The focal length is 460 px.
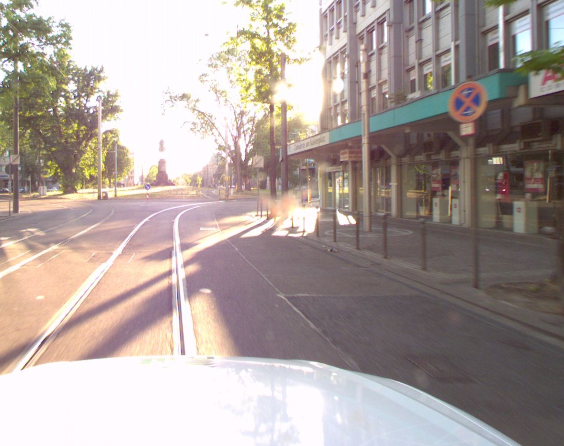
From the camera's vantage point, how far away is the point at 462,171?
54.7ft

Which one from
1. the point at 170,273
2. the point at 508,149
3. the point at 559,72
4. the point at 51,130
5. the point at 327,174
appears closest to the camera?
the point at 559,72

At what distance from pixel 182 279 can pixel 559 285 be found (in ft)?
16.1

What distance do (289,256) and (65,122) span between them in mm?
51395

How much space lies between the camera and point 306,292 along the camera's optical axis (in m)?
6.96

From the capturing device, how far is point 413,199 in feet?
69.3

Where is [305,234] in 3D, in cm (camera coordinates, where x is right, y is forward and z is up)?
(60, 1562, -35)

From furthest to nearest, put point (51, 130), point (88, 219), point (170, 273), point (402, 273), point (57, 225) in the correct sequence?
point (51, 130) → point (88, 219) → point (57, 225) → point (402, 273) → point (170, 273)

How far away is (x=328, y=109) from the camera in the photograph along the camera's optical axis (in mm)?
29604

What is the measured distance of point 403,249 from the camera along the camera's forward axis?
11.9 m

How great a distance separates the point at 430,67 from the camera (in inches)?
754

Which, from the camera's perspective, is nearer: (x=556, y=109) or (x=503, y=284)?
(x=503, y=284)

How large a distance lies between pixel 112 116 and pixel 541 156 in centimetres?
4957

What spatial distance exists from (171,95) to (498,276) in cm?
5675

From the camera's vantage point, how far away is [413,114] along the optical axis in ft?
48.3

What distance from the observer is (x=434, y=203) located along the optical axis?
19.1 meters

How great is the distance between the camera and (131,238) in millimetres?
12901

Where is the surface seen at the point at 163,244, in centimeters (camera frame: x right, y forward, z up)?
(-320, 1189, -58)

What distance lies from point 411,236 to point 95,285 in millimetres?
9722

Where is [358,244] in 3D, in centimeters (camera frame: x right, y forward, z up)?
(173, 1224, -50)

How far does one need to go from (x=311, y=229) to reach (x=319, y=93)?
49.0ft

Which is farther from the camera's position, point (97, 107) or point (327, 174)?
point (97, 107)

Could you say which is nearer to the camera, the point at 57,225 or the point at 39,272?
the point at 39,272
